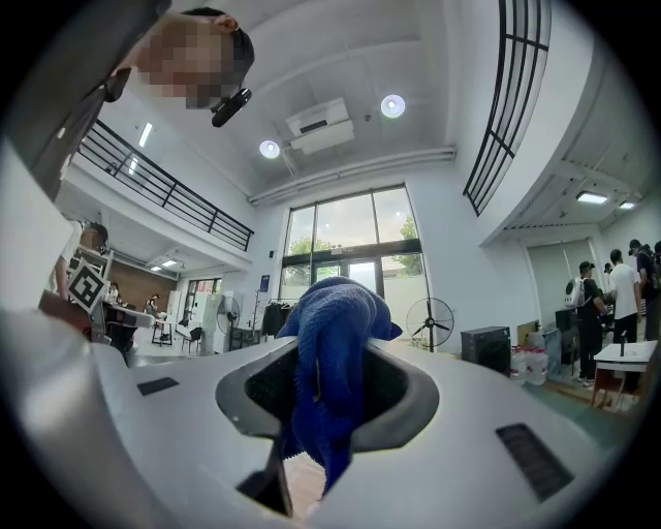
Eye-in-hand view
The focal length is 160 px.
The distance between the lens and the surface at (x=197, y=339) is 3.3 meters.
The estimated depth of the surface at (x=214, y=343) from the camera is 3.2 meters.
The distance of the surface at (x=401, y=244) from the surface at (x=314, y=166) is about 3.5 meters.
